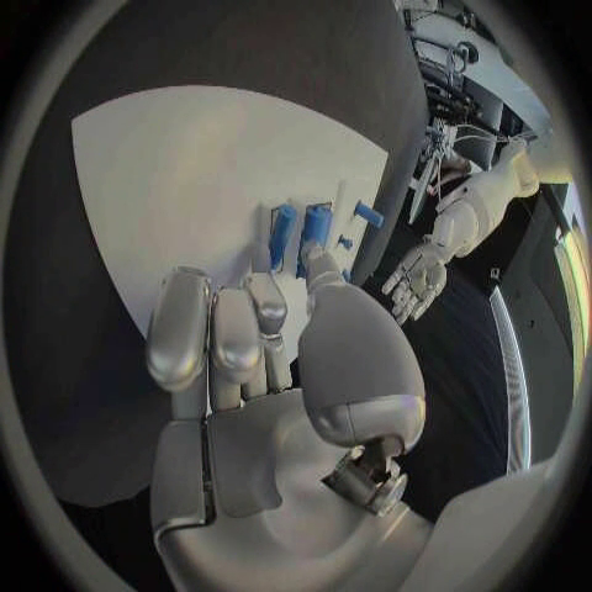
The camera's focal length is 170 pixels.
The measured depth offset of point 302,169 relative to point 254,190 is two centimetres.
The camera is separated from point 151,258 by eight centimetres.
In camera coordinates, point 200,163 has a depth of eight centimetres.
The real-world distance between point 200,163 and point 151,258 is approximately six centimetres.
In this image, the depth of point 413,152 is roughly thirty-seven centimetres.
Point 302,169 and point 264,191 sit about four centimetres from each other.
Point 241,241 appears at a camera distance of thirteen centimetres.
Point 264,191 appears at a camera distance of twelve centimetres.
